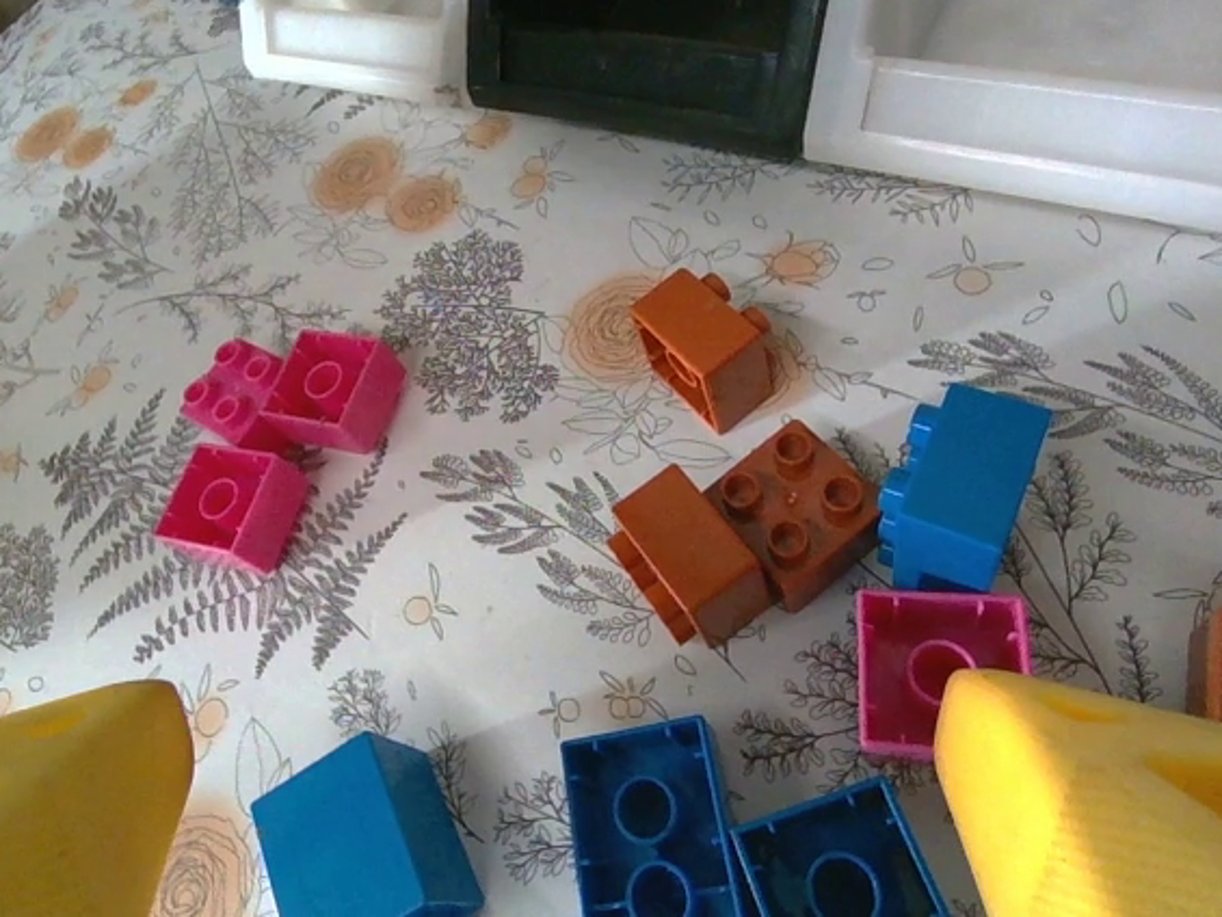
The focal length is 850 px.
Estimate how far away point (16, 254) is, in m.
0.391
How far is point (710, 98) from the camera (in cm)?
24.9
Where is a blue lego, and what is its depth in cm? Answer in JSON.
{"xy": [357, 831], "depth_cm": 17.6}
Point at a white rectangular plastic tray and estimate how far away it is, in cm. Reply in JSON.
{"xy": [1030, 40], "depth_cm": 26.6}
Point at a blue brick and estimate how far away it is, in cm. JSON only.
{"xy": [838, 853], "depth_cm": 15.5}
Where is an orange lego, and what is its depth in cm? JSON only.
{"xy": [704, 344], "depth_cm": 21.1}
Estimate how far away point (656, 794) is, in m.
0.177
